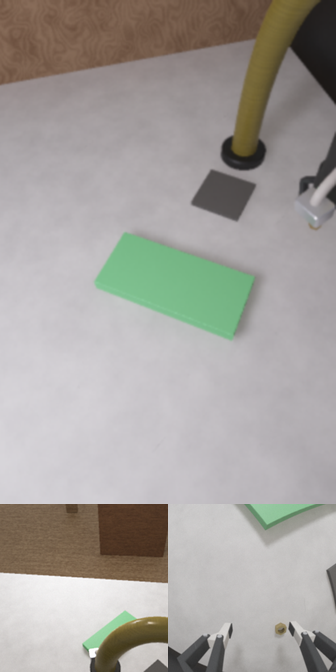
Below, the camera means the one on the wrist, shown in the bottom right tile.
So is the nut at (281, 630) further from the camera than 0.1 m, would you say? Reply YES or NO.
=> YES.
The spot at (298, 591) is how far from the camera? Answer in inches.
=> Approx. 6.4 in.
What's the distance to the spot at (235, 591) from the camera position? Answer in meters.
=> Approx. 0.164 m.
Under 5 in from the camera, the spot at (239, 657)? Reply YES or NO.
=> NO.
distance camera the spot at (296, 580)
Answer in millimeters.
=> Approx. 158 mm.
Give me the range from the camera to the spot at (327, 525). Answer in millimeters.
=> Approx. 135 mm.
